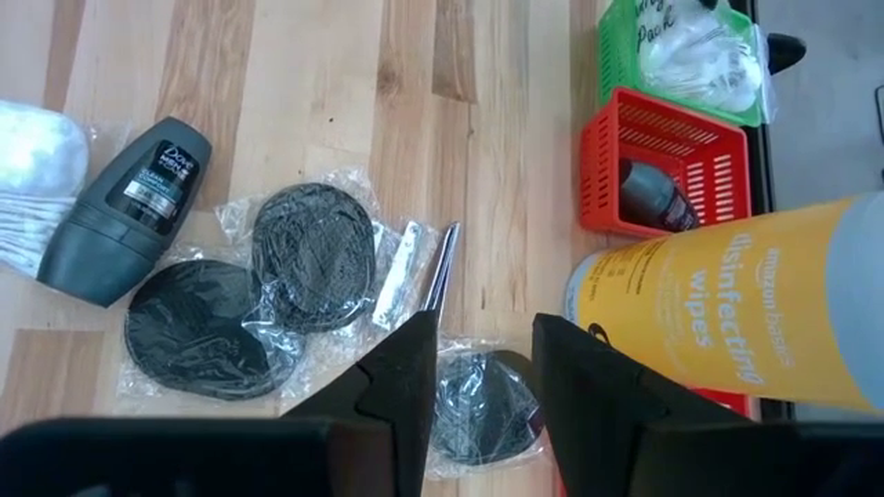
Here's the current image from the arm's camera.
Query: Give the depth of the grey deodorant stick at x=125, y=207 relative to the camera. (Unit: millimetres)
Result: 221 millimetres.
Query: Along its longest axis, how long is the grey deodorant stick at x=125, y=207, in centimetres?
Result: 10.7 centimetres.
